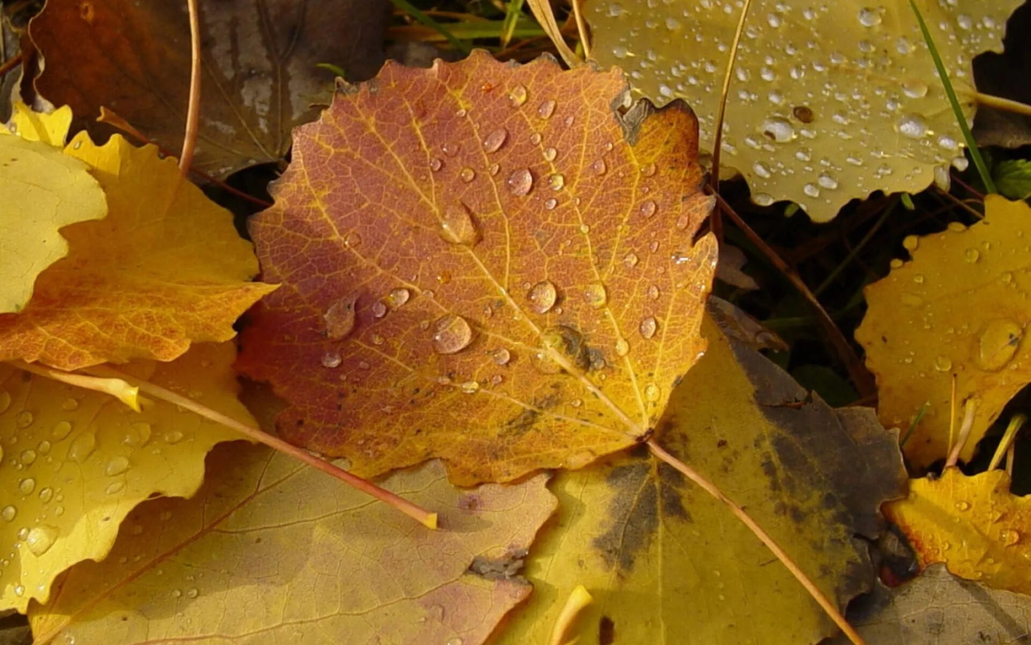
Estimate depth: the yellow leaf at 302,564. (in centimetres)
13.7
